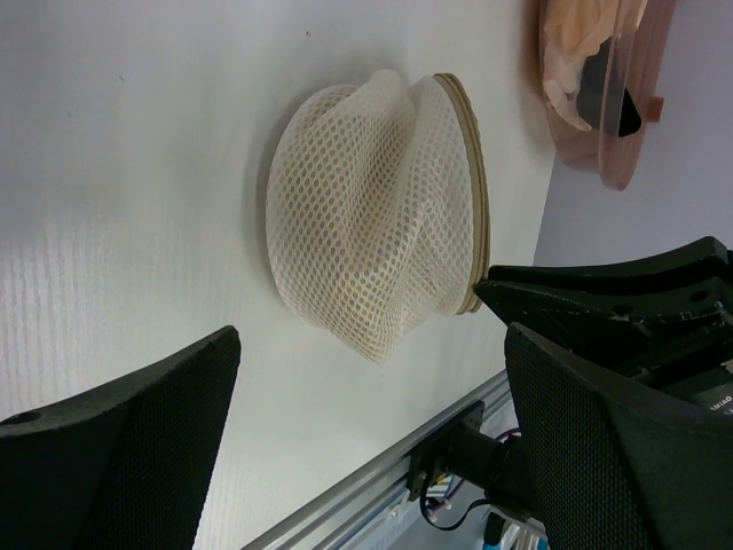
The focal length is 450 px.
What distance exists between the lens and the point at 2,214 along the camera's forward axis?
6.49 inches

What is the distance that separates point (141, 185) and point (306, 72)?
121mm

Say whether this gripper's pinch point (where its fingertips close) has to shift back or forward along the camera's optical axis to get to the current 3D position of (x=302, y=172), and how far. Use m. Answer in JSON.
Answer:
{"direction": "forward", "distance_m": 0.090}

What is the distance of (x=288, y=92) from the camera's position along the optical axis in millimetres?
258

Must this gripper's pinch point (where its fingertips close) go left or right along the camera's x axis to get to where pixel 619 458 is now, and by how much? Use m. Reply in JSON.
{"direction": "right", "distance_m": 0.045}

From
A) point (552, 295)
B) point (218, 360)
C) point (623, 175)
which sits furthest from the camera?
point (623, 175)

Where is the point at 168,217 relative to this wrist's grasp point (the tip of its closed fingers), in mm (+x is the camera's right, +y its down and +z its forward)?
(-98, -48, 68)

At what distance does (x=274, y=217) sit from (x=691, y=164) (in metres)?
0.693

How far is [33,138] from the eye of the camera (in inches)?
6.59

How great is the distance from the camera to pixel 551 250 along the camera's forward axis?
797mm

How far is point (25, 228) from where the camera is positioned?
0.563ft

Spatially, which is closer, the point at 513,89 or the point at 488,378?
the point at 513,89

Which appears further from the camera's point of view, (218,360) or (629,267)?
(629,267)

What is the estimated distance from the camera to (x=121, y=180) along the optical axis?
19.6cm

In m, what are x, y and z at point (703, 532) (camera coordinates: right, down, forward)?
(0.046, 0.036, 0.063)

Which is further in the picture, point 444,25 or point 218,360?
point 444,25

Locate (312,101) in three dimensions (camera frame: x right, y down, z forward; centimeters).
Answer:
(-3.5, -10.1, 25.9)

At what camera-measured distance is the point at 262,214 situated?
265 mm

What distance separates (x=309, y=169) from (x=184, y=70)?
2.89 inches

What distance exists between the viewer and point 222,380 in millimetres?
133

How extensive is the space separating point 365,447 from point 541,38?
0.466 m

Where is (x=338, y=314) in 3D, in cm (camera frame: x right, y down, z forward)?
(-2.0, 2.1, 25.5)

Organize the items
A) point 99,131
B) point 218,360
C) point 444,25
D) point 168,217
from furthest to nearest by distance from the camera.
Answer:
point 444,25 > point 168,217 > point 99,131 > point 218,360

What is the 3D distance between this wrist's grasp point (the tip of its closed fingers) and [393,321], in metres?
0.121

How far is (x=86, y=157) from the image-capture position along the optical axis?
18.3 centimetres

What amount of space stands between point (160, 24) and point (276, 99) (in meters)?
0.071

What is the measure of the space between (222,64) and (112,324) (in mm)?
137
